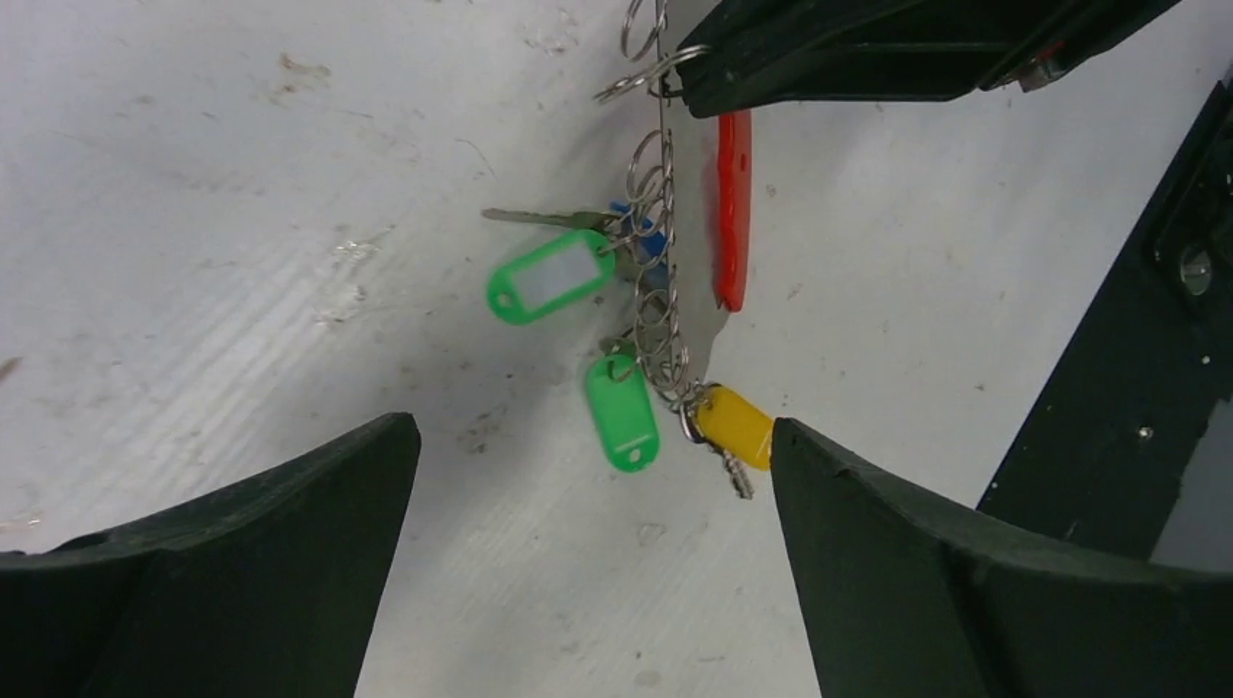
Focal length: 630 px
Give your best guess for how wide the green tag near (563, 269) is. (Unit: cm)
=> 2.3 cm
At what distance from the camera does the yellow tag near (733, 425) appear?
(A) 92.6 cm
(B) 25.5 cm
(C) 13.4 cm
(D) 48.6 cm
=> B
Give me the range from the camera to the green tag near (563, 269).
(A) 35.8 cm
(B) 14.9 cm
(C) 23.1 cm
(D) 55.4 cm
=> C
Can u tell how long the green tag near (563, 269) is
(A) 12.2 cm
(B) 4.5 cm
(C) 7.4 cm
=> B
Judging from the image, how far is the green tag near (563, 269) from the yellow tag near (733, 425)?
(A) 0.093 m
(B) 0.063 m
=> A
